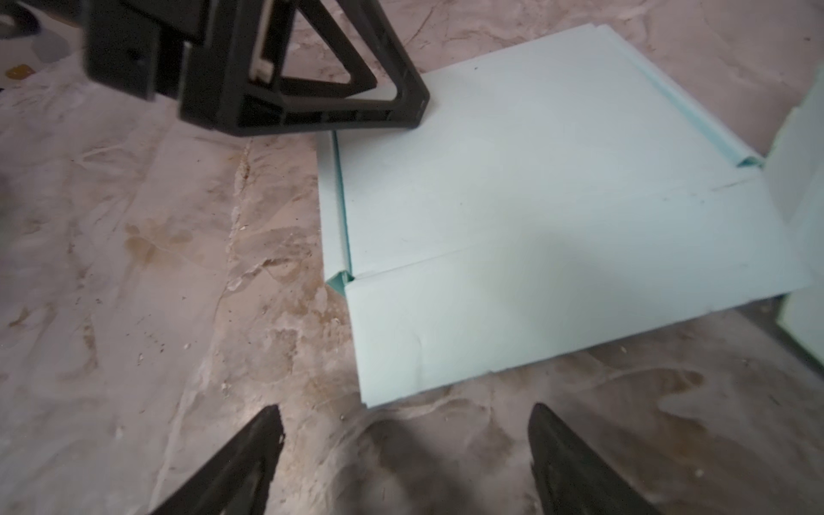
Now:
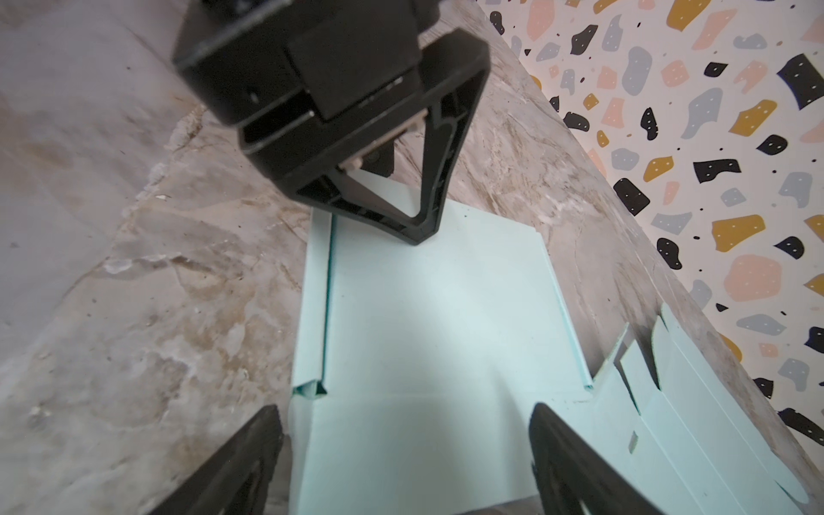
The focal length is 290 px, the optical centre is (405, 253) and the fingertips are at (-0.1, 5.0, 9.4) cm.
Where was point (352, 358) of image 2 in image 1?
[373, 245]
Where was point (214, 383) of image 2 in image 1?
[317, 335]
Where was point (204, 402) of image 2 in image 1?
[315, 351]
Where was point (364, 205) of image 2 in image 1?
[320, 109]
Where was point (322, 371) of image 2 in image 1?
[348, 264]
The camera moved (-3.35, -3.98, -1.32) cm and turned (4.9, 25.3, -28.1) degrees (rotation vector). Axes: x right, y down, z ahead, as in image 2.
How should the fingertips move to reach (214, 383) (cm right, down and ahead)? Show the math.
Same point in image 1: (317, 335)
Lens distortion: small
Without the rotation = (317, 335) rotated by (-4.9, -25.3, 28.1) degrees = (91, 285)
Shift in x = 91 - 214 = -123 px
Pixels from centre = 91 - 405 = -314 px
Depth = (focal length × move right - pixels from centre × move ahead) / shift = (290 × (-3.35) - (-314) × (-1.32)) / (-123) = (-971.5 - 414.48) / (-123) = -1385.98 / (-123) = 11.3 cm
Right of the camera ≈ -7.4 cm
Down from the camera ≈ 4.7 cm
Offset = (right, down, depth) - fingertips = (-7.4, 4.7, 11.3) - (-0.1, 5.0, 9.4) = (-7.3, -0.3, 1.9) cm
Between the fingers? no
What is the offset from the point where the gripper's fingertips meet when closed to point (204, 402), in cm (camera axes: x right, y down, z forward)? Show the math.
Same point in image 1: (315, 351)
Lens distortion: small
Without the rotation = (315, 351) rotated by (-4.9, -25.3, 28.1) degrees = (73, 304)
Shift in x = 73 - 204 = -131 px
Pixels from centre = 73 - 405 = -332 px
Depth = (focal length × move right - pixels from centre × move ahead) / shift = (290 × (-3.35) - (-332) × (-1.32)) / (-131) = (-971.5 - 438.24) / (-131) = -1409.74 / (-131) = 10.8 cm
Right of the camera ≈ -7.5 cm
Down from the camera ≈ 5.2 cm
Offset = (right, down, depth) - fingertips = (-7.5, 5.2, 10.8) - (-0.1, 5.0, 9.4) = (-7.4, 0.2, 1.4) cm
Between the fingers? no
